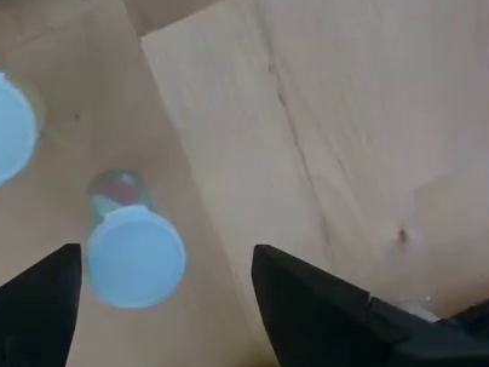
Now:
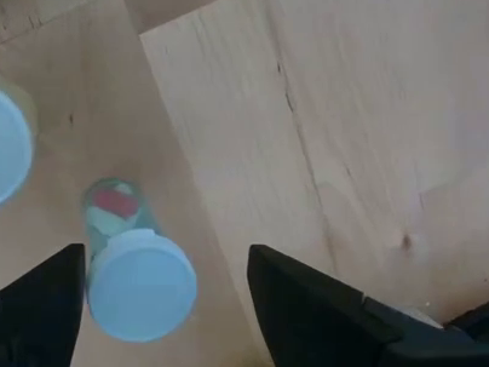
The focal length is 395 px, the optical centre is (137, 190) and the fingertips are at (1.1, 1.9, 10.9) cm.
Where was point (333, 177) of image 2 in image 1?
[326, 170]
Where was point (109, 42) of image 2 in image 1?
[112, 45]
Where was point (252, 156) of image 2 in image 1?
[247, 150]
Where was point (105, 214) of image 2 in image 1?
[108, 202]
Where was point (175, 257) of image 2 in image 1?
[166, 231]
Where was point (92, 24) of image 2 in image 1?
[96, 29]
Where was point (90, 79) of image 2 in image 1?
[95, 79]
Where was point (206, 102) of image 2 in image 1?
[202, 99]
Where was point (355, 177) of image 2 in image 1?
[348, 171]
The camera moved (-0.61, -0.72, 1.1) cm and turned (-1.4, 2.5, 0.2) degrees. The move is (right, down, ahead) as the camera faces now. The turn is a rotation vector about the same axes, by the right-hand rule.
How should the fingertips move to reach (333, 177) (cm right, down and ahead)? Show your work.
Match in image 1: (326, 170)
Lens distortion: small
Without the rotation = (326, 170) rotated by (1.4, -2.5, -0.2) degrees = (305, 160)
Shift in x = 305 - 333 = -28 px
Pixels from centre = 305 - 137 = 168 px
Depth = (focal length * move right - pixels from centre * move ahead) / shift = (395 * (-0.61) - 168 * 1.1) / (-28) = (-240.95 - 184.8) / (-28) = -425.75 / (-28) = 15.2 cm
Right of the camera = (x - centre x) * depth / focal length = (333 - 137) * 15.2 / 395 = 7.5 cm
Down from the camera = (y - centre y) * depth / focal length = (177 - 190) * 15.2 / 395 = -0.5 cm
From the fingertips = (right, down, depth) - fingertips = (7.5, -0.5, 15.2) - (1.1, 1.9, 10.9) = (6.4, -2.4, 4.3) cm
Between the fingers? no
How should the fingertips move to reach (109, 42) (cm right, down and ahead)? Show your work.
Match in image 1: (112, 45)
Lens distortion: small
Without the rotation = (112, 45) rotated by (1.4, -2.5, -0.2) degrees = (94, 33)
Shift in x = 94 - 109 = -15 px
Pixels from centre = 94 - 137 = -43 px
Depth = (focal length * move right - pixels from centre * move ahead) / shift = (395 * (-0.61) - (-43) * 1.1) / (-15) = (-240.95 - (-47.3)) / (-15) = -193.65 / (-15) = 12.9 cm
Right of the camera = (x - centre x) * depth / focal length = (109 - 137) * 12.9 / 395 = -0.9 cm
Down from the camera = (y - centre y) * depth / focal length = (42 - 190) * 12.9 / 395 = -4.8 cm
From the fingertips = (right, down, depth) - fingertips = (-0.9, -4.8, 12.9) - (1.1, 1.9, 10.9) = (-2.0, -6.7, 2.0) cm
Between the fingers? no
